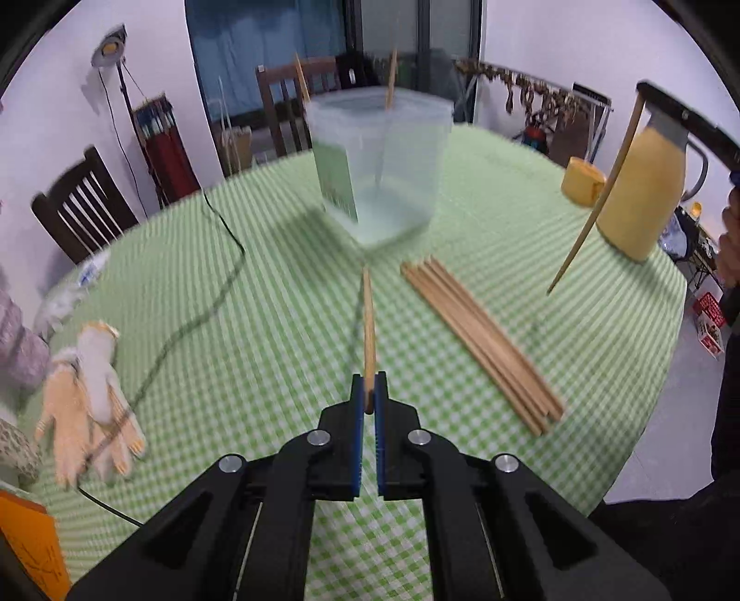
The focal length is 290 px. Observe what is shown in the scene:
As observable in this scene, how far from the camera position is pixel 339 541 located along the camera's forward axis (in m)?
0.168

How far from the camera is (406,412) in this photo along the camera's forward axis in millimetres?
102

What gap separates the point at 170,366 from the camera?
263mm

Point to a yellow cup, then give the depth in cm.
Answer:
[581, 185], 42.9 cm

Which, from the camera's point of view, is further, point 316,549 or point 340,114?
point 340,114

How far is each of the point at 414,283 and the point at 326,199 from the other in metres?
0.190

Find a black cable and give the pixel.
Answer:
(243, 250)

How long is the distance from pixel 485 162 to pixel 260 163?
1590 millimetres

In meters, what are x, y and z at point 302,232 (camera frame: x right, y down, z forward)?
(-0.093, -0.113, 0.388)

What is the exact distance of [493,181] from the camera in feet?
1.577

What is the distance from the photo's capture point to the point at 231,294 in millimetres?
322

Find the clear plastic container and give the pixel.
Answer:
(379, 167)

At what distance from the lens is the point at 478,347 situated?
0.873 ft

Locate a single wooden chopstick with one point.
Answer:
(367, 315)

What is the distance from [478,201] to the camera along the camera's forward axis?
0.430 metres

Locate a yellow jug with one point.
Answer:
(642, 185)

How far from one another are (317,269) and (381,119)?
0.191m

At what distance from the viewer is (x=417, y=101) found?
302 mm

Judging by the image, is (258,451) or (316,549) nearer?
(316,549)

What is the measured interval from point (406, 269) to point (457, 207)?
17.3 centimetres

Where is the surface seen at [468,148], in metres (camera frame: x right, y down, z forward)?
(0.251, -0.403, 0.586)
